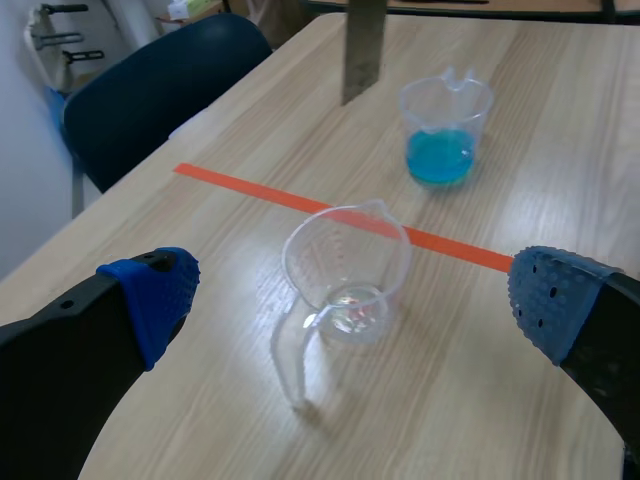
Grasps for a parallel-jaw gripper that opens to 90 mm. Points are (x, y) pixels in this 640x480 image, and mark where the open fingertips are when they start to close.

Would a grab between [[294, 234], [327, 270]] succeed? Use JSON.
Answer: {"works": true}

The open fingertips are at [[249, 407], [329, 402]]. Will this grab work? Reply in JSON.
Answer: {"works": false, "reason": "misses"}

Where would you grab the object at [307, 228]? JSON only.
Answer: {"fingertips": [[378, 269], [413, 239]]}

